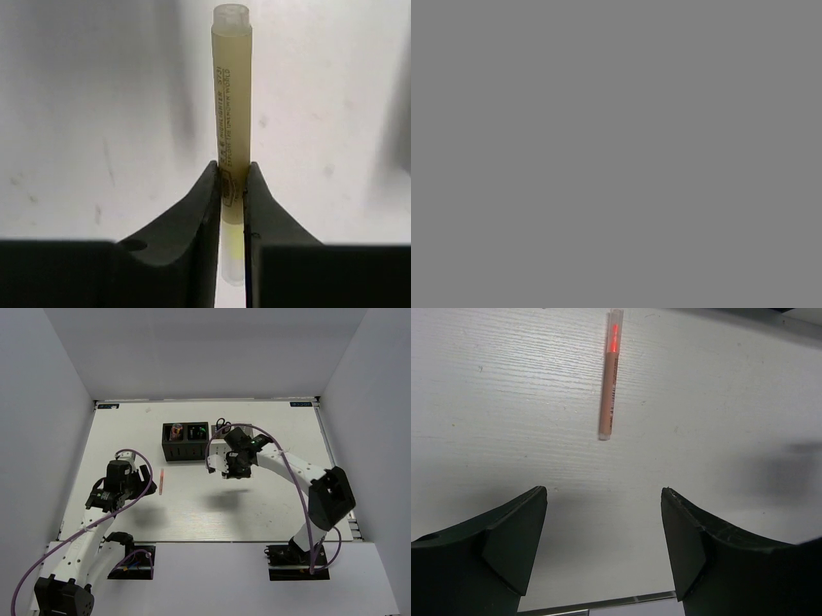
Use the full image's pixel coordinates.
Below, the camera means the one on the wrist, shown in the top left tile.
In terms of distance from the camera, does point column 264, row 234 exceed point column 282, row 22?
Answer:
nope
Which is nearer in depth, point column 404, row 6 or point column 63, row 255? Answer in a sentence.
Answer:
Point column 63, row 255 is closer to the camera.
Ranking point column 28, row 183 and point column 384, row 307 by distance from the camera, which comes out farther? Answer in a sentence.
Answer:
That's point column 28, row 183.
Work out how far point column 340, row 115 is from the camera's viewpoint. Tell me briefly.
Answer:
About 240 millimeters.
